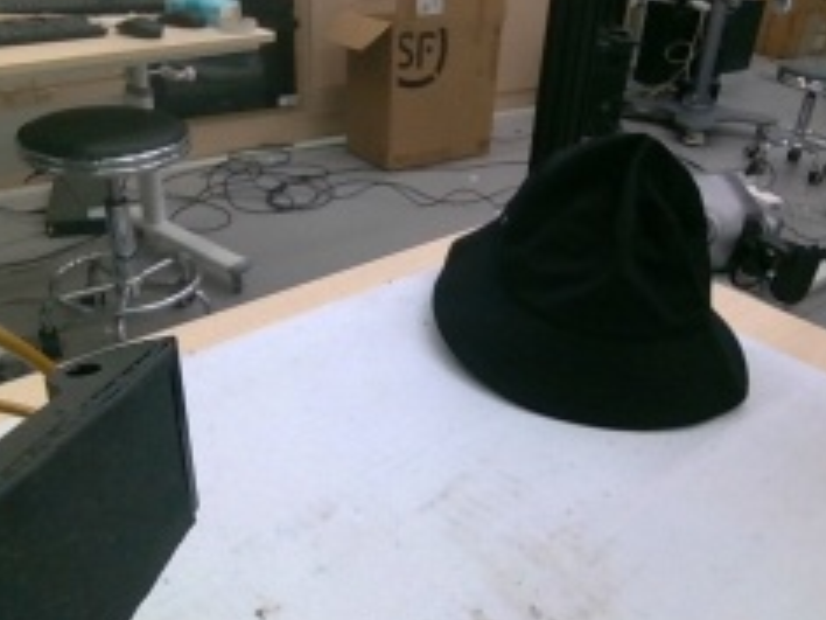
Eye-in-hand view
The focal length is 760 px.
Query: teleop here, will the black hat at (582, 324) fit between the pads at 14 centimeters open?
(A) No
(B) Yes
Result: (A) No
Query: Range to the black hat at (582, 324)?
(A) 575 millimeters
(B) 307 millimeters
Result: (A) 575 millimeters
